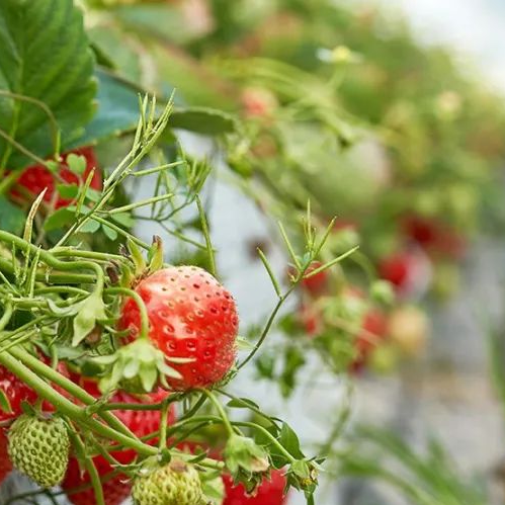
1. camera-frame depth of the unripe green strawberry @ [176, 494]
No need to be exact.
Maybe 40 cm.
